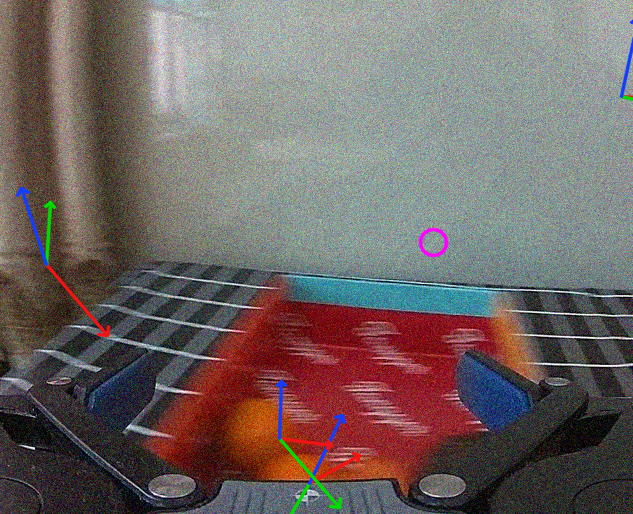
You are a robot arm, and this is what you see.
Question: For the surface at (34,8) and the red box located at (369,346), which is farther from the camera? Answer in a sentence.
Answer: Between the surface at (34,8) and the red box located at (369,346), the more distant from the lens is the surface at (34,8).

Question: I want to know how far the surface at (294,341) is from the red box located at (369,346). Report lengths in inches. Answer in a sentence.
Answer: The surface at (294,341) and the red box located at (369,346) are 2.4 in apart.

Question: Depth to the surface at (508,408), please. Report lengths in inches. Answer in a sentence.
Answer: In camera coordinates, the surface at (508,408) has a depth of 4.1 in.

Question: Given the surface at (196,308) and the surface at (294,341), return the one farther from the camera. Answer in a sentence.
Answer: When the surface at (196,308) and the surface at (294,341) are compared by camera distance, the farther is the surface at (196,308).

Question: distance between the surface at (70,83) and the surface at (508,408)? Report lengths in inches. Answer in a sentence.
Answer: The distance separating the surface at (70,83) and the surface at (508,408) is roughly 22.3 in.

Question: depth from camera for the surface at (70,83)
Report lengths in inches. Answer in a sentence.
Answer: The estimated depth of the surface at (70,83) from the camera is 18.7 in.

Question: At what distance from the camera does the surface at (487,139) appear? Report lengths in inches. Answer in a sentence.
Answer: The estimated depth of the surface at (487,139) from the camera is 18.5 in.

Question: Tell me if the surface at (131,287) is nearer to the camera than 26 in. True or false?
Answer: true

